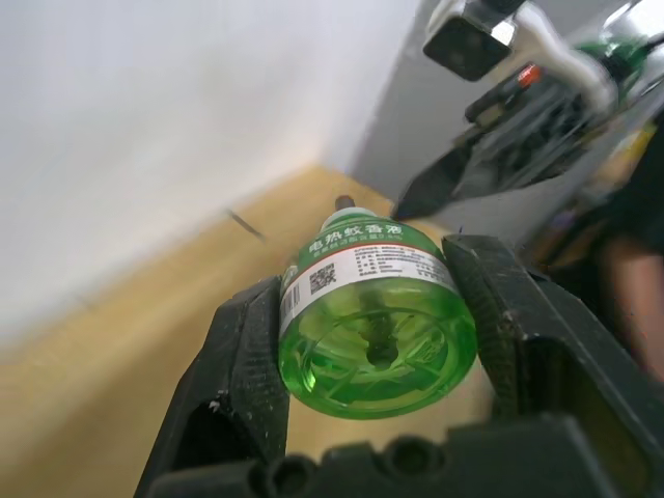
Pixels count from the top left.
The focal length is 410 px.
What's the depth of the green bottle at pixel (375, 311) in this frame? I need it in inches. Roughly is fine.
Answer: About 3 inches
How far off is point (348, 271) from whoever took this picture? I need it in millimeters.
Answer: About 81 millimeters
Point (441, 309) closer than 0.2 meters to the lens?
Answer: Yes
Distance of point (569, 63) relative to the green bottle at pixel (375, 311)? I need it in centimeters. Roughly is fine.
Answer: About 19 centimeters
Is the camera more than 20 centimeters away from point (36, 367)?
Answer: Yes
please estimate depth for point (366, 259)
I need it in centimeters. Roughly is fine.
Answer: About 8 centimeters
